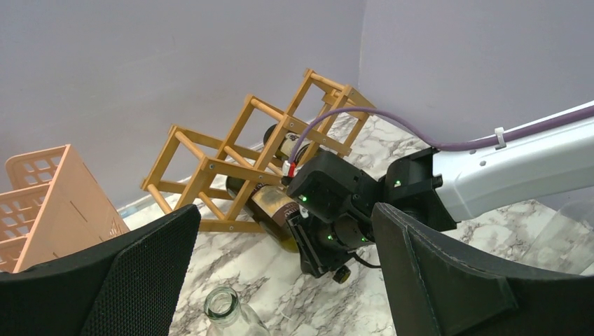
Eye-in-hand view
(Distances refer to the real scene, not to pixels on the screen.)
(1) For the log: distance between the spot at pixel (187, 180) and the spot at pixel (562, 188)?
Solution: 28.3 inches
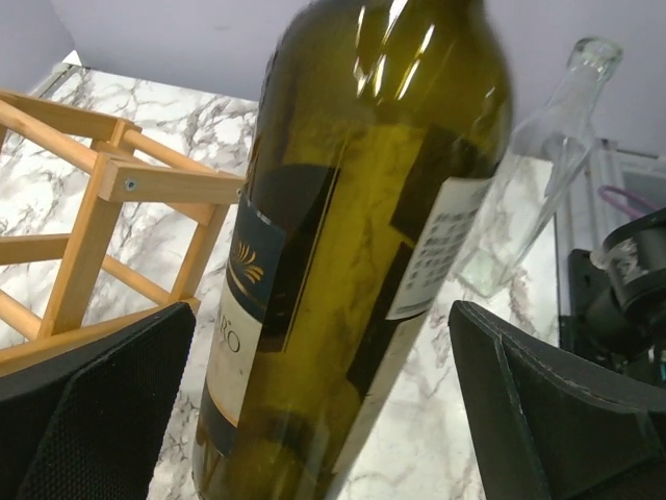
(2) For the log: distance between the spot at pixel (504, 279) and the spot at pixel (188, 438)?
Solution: 13.6 inches
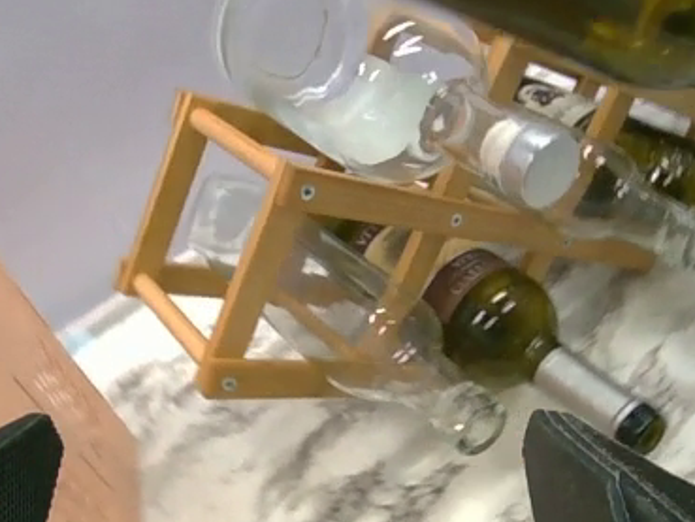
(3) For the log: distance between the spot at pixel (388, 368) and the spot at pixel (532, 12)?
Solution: 10.1 inches
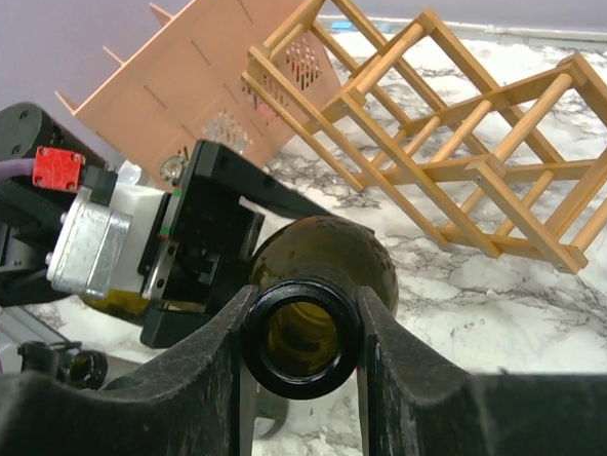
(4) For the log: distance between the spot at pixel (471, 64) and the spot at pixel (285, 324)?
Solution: 15.9 inches
